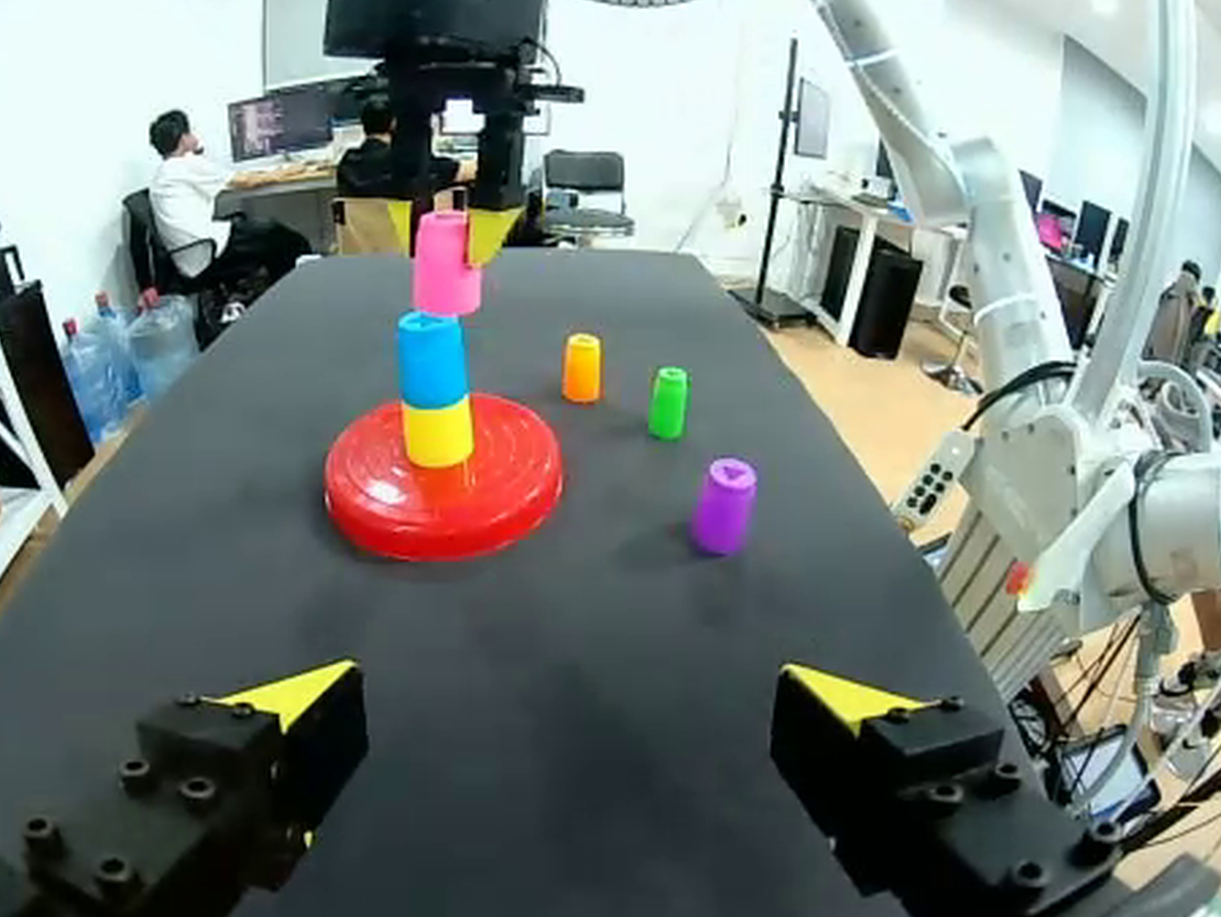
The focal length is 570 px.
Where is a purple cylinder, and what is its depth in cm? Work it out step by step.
Pixel: (723, 505)
Edge pixels: (712, 555), (734, 460)
Size in the image = sqrt((734 - 712)**2 + (555 - 460)**2) = 98 px
Actual size ~ 6.3 cm
Distance = focal length * actual size / size in the image = 570 * 6.3 / 98 = 36.6 cm
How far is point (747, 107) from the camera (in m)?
2.790
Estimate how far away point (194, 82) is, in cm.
196.4
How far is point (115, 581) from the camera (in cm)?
29.9
